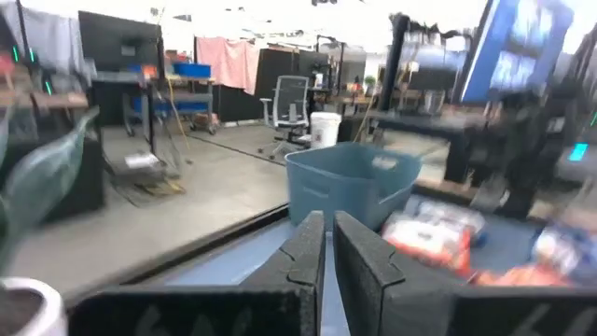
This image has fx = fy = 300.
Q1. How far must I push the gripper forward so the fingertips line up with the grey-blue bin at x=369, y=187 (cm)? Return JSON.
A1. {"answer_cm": 33}

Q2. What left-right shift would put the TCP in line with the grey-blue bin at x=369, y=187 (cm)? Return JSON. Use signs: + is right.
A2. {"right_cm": 9}

